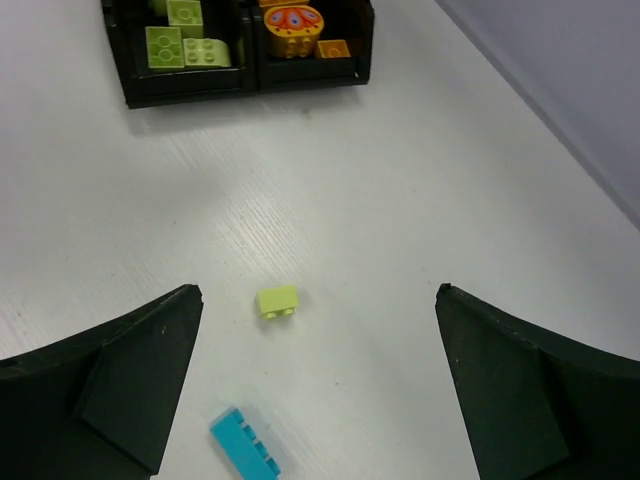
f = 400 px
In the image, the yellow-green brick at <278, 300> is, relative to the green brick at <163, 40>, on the right.
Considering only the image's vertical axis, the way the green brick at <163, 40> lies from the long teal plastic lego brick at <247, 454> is up.
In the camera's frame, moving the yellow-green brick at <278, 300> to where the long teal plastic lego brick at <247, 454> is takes 2 cm to the left, 11 cm down and 4 cm back.
